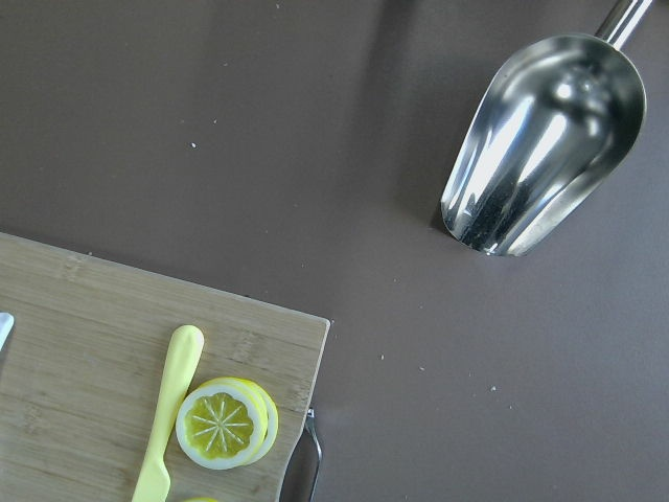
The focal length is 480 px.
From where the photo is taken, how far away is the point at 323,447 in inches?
13.60

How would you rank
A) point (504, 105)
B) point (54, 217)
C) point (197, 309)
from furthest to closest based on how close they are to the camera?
point (54, 217) → point (197, 309) → point (504, 105)

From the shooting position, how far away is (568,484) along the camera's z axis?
0.337 meters

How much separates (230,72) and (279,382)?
0.225 meters

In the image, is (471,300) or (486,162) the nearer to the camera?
(486,162)

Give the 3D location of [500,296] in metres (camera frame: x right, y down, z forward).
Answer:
(0.116, 0.033, 0.342)

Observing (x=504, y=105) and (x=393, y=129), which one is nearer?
(x=504, y=105)

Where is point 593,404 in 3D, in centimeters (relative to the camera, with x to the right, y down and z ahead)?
(18.0, 10.8, 33.7)

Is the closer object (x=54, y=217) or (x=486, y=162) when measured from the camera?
(x=486, y=162)

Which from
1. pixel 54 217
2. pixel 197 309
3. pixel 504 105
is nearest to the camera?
pixel 504 105

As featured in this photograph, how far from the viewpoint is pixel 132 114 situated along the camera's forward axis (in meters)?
0.357

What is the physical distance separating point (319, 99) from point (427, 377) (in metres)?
0.213

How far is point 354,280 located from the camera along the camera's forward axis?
1.138 ft

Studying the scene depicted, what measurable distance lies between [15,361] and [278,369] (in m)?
0.187

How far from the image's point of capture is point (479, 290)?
342 millimetres

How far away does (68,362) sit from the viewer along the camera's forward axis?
1.111 ft

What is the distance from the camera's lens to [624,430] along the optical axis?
1.101 ft

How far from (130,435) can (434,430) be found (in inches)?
8.37

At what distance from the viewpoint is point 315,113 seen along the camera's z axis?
35.0cm

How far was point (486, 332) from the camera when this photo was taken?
342 millimetres

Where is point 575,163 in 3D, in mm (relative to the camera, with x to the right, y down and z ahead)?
(155, -56, 313)

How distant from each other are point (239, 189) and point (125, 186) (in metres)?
0.085

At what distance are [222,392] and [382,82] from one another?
0.243 meters
